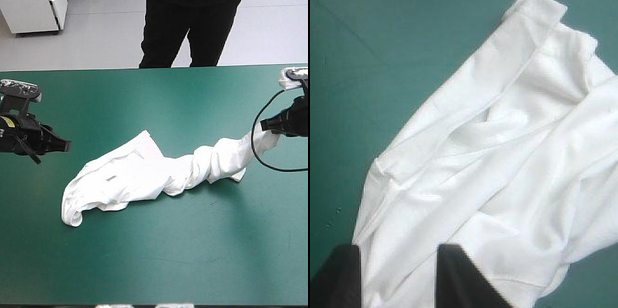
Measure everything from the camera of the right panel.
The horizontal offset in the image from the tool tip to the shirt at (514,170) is 9 centimeters right.
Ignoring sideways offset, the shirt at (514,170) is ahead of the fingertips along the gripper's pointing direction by 23 centimeters.
